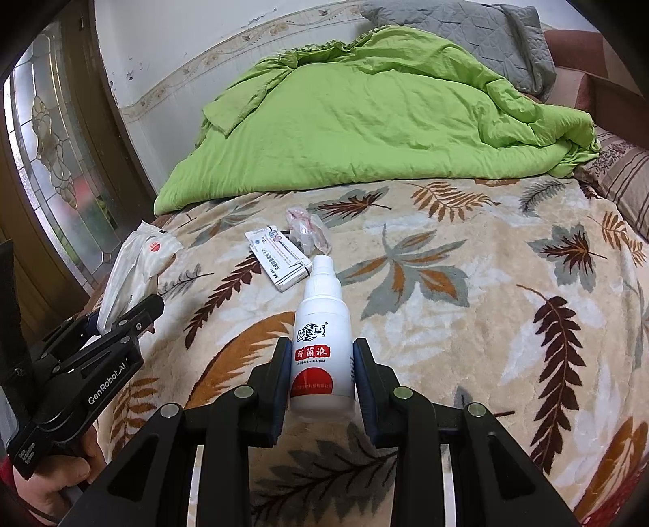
width of the white bottle (cm) ... 2.7
the green quilt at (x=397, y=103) distance from viewpoint (cm) ... 46.5
viewer distance to the leaf-patterned blanket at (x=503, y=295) (cm) ... 19.7
